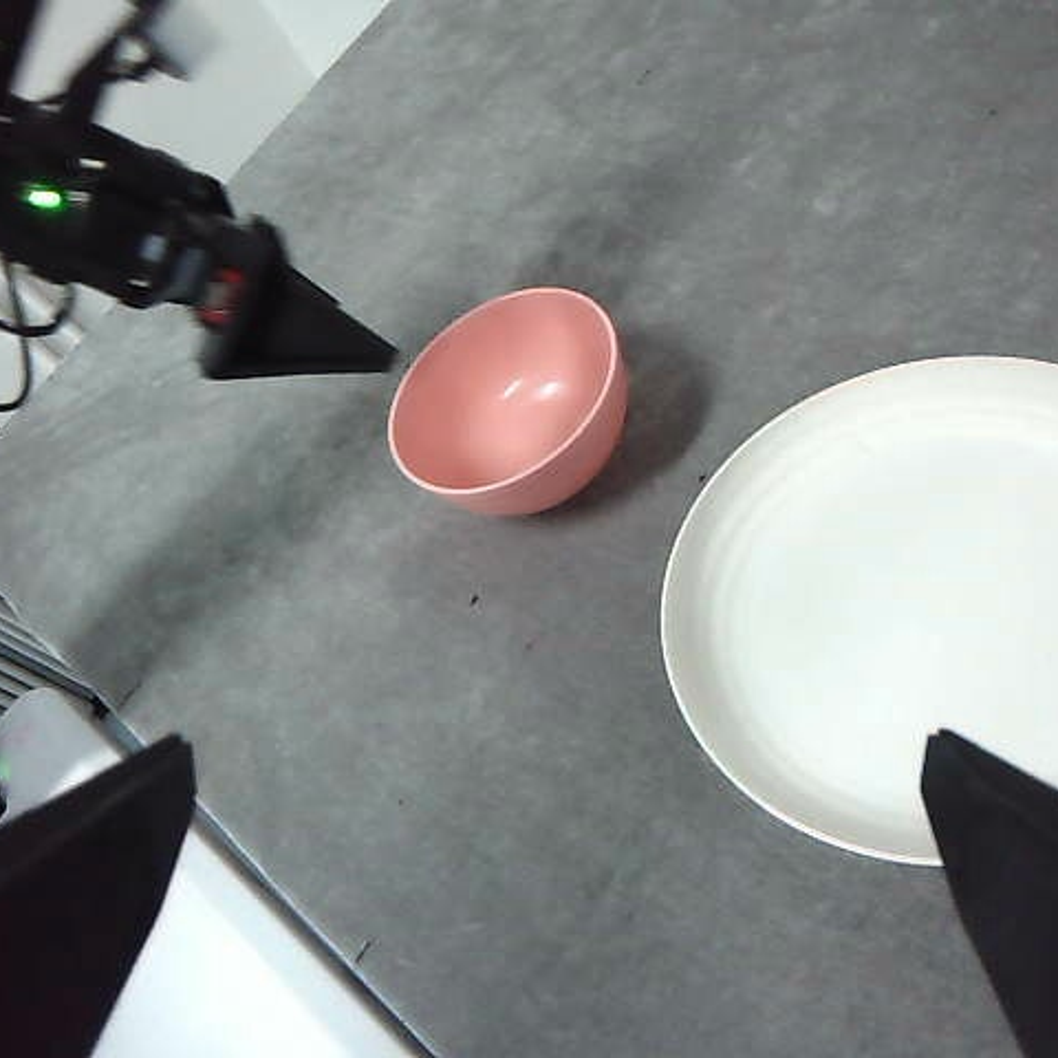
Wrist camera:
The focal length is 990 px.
[request] I'm curious how wide the bowl is. Tell me briefly.
[reply] Best guess: 12.1 cm.
[request] Give an estimate of the distance between the plate at x=988, y=549 and the bowl at x=512, y=402. Tell me briefly.
[reply] About 24.8 cm apart.
